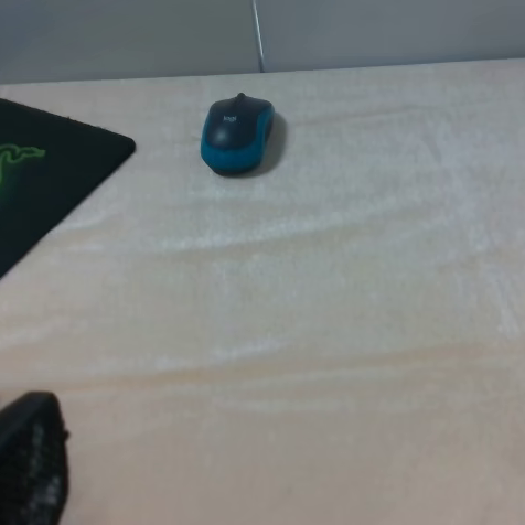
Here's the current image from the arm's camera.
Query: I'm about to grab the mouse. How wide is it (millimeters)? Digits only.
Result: 53
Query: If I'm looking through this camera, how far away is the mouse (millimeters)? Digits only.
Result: 552
